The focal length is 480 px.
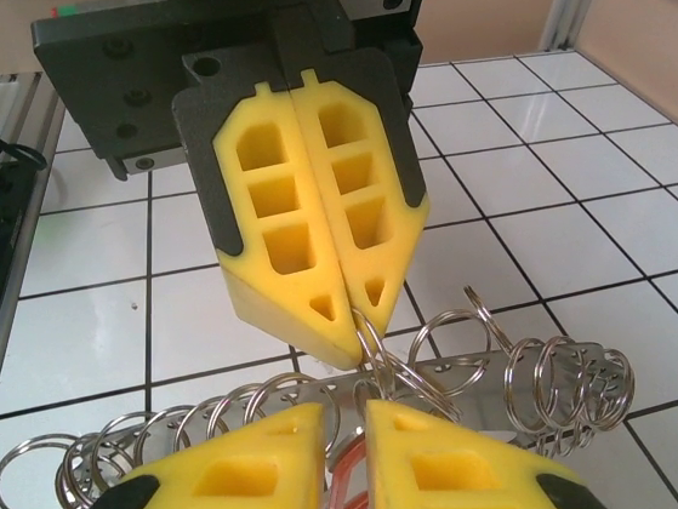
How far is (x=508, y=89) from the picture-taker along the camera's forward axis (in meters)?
0.617

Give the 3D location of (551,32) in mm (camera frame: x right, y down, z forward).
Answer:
(339, -355, 757)

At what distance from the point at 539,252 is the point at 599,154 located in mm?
186

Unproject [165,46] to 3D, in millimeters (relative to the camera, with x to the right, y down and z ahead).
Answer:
(-41, -49, 112)

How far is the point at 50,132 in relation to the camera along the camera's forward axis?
1.725 ft

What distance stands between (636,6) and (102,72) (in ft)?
2.472

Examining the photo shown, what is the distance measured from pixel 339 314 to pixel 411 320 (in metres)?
0.269

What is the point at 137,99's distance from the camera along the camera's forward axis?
0.122 m

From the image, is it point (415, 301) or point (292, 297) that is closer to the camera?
point (292, 297)

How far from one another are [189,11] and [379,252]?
7.1 cm

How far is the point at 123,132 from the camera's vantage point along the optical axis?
132mm

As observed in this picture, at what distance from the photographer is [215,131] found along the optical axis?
10.3cm

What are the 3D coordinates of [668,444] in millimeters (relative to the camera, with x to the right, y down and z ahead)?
(210, 121, 303)

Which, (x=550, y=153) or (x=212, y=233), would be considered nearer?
(x=212, y=233)

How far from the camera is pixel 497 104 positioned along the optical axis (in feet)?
1.927

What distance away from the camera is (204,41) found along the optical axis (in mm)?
114

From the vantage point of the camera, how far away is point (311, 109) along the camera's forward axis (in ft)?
0.356

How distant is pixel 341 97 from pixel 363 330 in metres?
0.053

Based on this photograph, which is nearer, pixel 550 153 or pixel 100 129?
pixel 100 129

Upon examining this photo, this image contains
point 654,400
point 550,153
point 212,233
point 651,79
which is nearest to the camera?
point 212,233

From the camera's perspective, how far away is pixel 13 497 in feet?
0.896

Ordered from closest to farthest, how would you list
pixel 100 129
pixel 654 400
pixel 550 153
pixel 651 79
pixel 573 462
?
pixel 100 129 → pixel 573 462 → pixel 654 400 → pixel 550 153 → pixel 651 79

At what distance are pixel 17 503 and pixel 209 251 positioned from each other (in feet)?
0.696
